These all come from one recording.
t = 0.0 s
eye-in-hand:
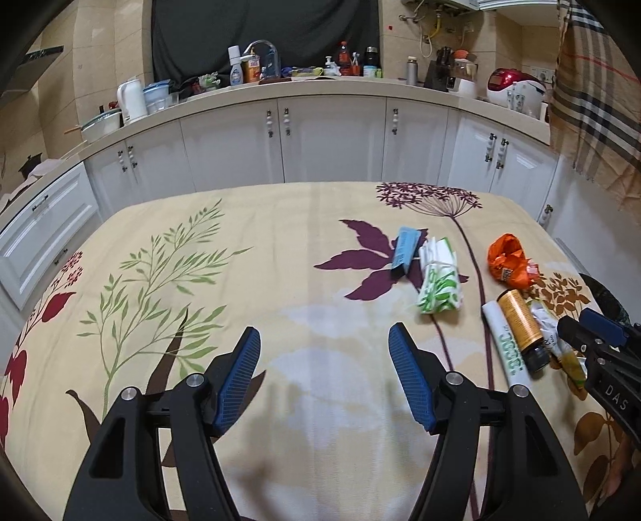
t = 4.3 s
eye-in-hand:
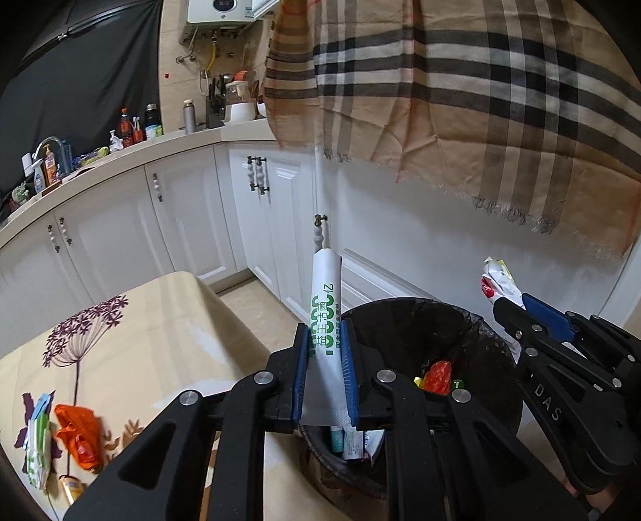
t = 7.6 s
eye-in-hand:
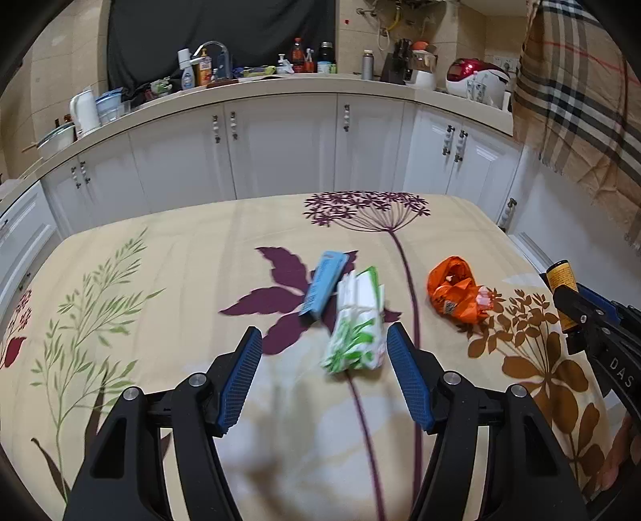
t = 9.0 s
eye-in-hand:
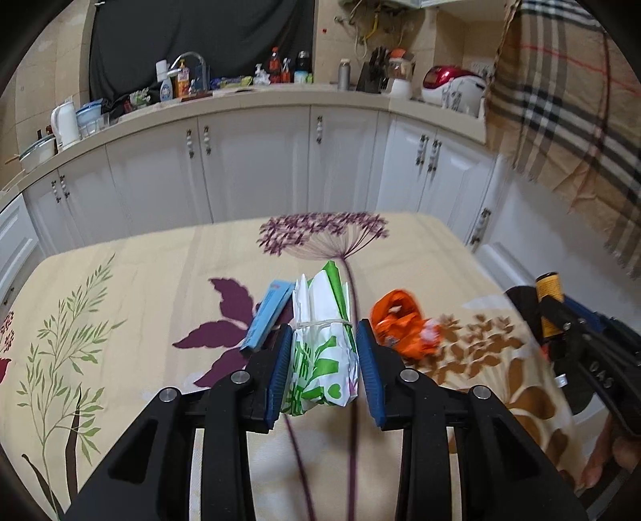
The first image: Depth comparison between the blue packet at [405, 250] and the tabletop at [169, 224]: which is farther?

The tabletop is further.

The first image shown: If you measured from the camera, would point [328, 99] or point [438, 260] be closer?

Closer: point [438, 260]

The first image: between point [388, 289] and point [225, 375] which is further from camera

Point [388, 289], I'd say.

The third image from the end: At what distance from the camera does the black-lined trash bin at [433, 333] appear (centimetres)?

Roughly 34.9 cm.

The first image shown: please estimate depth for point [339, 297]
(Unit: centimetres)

Close to 19.3 cm.

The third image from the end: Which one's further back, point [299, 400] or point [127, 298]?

It would be point [127, 298].

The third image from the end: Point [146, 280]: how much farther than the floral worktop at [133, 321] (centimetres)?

Point [146, 280] is 67.0 cm farther back.

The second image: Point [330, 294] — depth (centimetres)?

13.1 cm from the camera.

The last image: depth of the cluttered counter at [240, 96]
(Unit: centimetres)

The camera is 69.4 cm from the cluttered counter at [240, 96].

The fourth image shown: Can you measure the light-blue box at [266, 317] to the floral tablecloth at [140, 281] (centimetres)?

Somewhere around 17.1 cm.

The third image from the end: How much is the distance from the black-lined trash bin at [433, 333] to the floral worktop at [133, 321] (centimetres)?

They're about 41.2 cm apart.

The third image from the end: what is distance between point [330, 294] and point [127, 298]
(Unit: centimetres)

27.9 cm or so.

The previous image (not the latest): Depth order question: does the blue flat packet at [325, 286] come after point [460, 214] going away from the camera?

Nope.

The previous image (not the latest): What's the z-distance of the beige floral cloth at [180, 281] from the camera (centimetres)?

20.6 cm.

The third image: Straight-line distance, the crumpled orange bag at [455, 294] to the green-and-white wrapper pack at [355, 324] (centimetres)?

~8.1 cm

